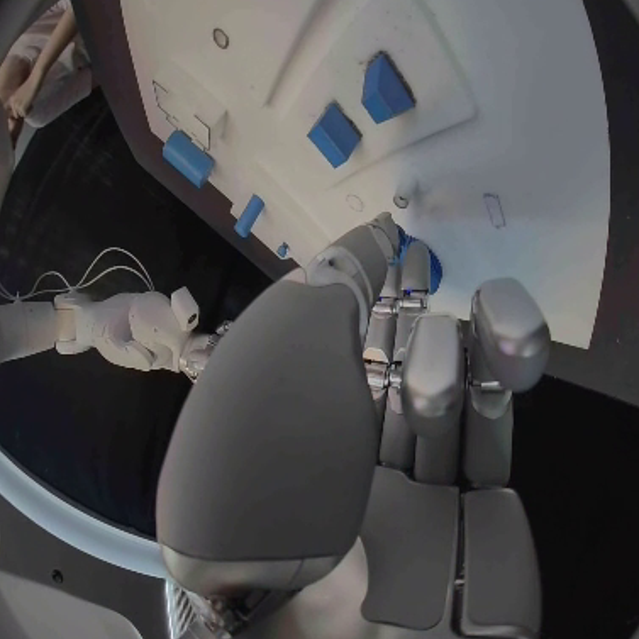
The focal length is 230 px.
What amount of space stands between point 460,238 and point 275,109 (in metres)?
0.141

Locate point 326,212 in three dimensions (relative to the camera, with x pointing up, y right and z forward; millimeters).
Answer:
(79, 6, 207)

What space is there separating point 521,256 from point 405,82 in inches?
4.12

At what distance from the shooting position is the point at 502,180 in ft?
0.268

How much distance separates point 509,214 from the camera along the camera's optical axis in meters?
0.092

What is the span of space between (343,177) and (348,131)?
3.8cm

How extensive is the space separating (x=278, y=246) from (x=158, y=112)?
0.740ft

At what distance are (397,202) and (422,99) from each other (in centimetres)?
5.1

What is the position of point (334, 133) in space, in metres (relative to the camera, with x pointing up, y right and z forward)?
(0.073, 0.006, 0.100)

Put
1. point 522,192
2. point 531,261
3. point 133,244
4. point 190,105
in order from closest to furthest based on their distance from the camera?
point 522,192, point 531,261, point 190,105, point 133,244

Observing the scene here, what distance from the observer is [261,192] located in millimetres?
236

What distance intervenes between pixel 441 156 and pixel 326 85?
0.064m

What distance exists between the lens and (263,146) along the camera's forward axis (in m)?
0.174

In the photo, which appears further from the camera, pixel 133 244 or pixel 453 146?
pixel 133 244

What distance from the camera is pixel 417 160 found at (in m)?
0.106

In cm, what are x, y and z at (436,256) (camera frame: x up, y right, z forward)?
(3.9, 8.9, 16.1)

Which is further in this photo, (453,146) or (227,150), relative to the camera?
(227,150)

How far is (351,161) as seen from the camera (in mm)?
126

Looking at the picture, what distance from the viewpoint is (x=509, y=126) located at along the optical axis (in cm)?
6.1

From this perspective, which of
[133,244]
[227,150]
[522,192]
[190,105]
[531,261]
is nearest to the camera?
[522,192]

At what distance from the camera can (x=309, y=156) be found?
0.145 m

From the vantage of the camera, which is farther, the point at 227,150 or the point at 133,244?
the point at 133,244

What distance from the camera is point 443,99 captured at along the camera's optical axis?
0.224 feet
